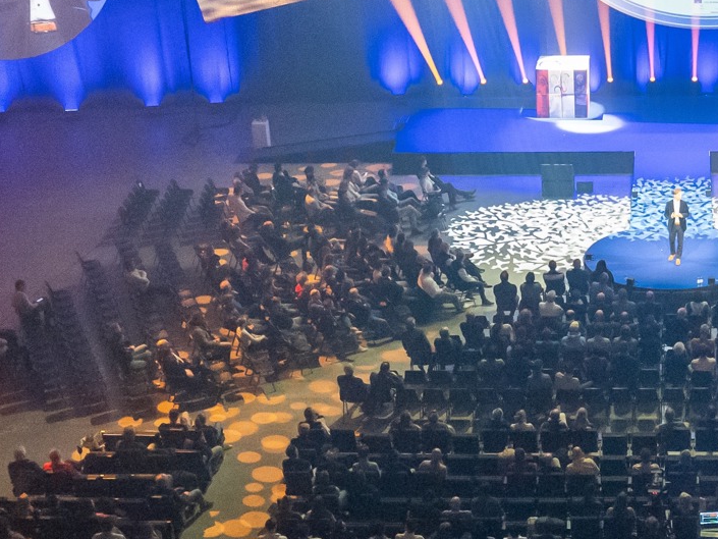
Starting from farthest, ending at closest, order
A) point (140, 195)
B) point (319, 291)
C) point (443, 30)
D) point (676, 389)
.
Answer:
point (443, 30) → point (140, 195) → point (319, 291) → point (676, 389)

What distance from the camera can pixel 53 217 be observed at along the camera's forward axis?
83.6 feet

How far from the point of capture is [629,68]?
30.0 m

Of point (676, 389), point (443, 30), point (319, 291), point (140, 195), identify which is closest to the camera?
point (676, 389)

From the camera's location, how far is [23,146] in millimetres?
29668

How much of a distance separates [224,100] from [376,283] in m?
12.1

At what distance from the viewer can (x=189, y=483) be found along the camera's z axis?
1562cm

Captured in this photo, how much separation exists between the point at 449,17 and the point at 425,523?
17.7 m

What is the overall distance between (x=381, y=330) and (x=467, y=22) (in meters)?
11.5

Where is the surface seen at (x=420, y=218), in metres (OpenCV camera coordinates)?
(0.95, -0.77, 24.34)

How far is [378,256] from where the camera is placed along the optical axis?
826 inches

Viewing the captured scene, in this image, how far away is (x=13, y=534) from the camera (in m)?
14.4

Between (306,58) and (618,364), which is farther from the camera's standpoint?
(306,58)

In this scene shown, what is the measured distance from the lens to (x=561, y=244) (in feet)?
75.5

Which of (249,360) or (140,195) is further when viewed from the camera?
(140,195)

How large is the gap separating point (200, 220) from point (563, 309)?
7811mm

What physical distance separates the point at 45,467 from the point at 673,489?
6699 millimetres

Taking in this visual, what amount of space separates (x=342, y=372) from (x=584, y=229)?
598 centimetres

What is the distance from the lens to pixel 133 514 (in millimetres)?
14935

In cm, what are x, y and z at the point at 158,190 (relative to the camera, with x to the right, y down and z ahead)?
(-312, -125, 2663)

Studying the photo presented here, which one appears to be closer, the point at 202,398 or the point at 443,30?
the point at 202,398

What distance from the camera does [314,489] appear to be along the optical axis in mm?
15108

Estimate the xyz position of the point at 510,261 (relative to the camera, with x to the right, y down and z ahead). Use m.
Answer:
(2.15, -0.12, 22.47)
